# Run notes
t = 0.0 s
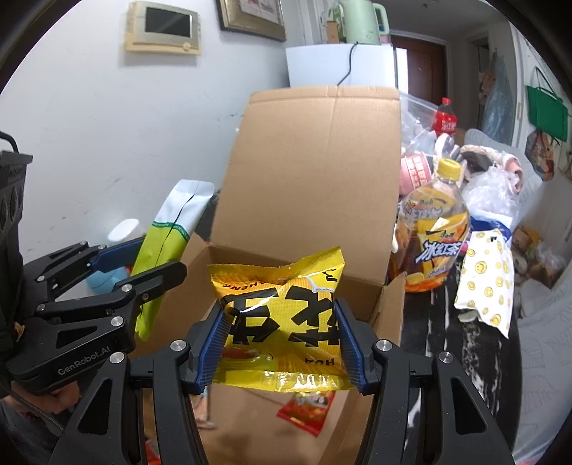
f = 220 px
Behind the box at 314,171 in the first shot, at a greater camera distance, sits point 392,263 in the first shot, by 0.047 meters.
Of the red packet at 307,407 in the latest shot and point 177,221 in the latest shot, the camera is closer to point 177,221 in the latest shot.
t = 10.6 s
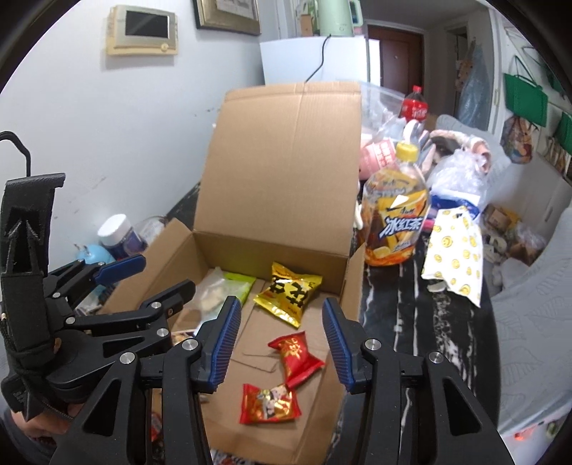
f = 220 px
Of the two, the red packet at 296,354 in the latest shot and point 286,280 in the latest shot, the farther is point 286,280 in the latest shot.
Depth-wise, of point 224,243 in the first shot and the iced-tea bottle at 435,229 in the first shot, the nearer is the iced-tea bottle at 435,229 in the first shot.
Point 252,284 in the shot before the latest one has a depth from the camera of 0.106 meters.
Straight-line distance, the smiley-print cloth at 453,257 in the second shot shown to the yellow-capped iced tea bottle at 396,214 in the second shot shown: 0.148 meters.
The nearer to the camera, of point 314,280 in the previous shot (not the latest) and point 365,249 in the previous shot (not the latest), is point 314,280 in the previous shot (not the latest).
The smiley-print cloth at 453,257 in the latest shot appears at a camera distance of 0.284 meters.
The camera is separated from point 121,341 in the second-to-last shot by 0.075 meters.
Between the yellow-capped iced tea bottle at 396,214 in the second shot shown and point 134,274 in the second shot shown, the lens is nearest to point 134,274 in the second shot shown.
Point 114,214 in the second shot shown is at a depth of 0.387 meters.
